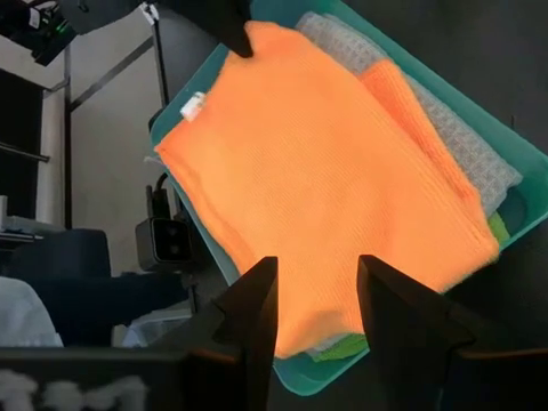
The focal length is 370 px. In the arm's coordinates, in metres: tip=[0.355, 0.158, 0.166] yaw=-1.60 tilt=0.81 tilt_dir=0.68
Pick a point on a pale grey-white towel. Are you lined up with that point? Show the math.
Pale grey-white towel: pixel (451, 137)
Where the gripper would land if lowered straight down: (411, 279)
Offset right in the image ≈ 0.024 m
Offset up in the image ≈ 0.077 m
Image right, in the arm's axes = (cos(yaw), sin(yaw)) = (cos(-1.60), sin(-1.60)) = (-0.029, -1.000)
Image up, in the arm's axes = (-sin(yaw), cos(yaw)) = (1.000, -0.029)
Move = offset right × image right + offset up × image up = 0.024 × (-0.029, -1.000) + 0.077 × (1.000, -0.029) = (0.076, -0.026) m
Goal = tip + move = (0.355, 0.158) + (0.076, -0.026) = (0.431, 0.132) m
Distance to move = √(0.076² + (-0.026)²) = 0.080 m
Lined up (within 0.02 m)? 0.080 ≥ 0.02, so no
